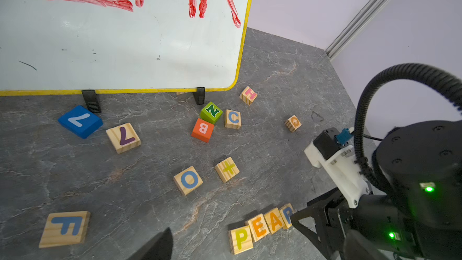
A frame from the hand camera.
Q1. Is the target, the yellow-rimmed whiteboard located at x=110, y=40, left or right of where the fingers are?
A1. Left.

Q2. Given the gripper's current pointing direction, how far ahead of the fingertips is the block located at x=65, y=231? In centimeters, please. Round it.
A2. 6 centimeters.

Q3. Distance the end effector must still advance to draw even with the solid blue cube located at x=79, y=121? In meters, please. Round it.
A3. 0.15 meters.

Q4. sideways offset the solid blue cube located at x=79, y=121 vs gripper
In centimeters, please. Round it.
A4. Left by 22 centimeters.

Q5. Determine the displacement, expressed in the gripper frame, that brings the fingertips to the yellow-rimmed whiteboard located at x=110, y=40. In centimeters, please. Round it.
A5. Left by 18 centimeters / up by 10 centimeters / forward by 19 centimeters.

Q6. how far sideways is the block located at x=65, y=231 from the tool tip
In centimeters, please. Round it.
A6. Left by 20 centimeters.

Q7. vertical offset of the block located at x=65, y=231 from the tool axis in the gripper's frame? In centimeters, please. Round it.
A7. Down by 7 centimeters.

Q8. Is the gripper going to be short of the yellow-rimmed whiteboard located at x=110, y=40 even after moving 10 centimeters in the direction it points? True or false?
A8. True.

